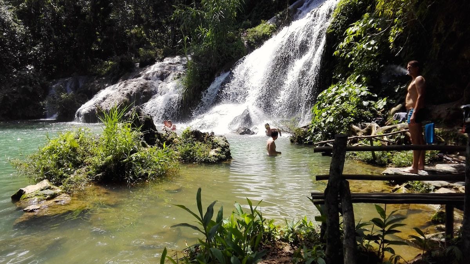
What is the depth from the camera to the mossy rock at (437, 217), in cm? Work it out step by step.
Edge pixels: (430, 219), (445, 219)
Real span parallel to the image plane ≈ 17.3 cm
Apparent span = 445 - 430 = 15 px
Focal length ≈ 290 px
Depth = focal length × real span / apparent span = 290 × 17.3 / 15 = 334.5 cm
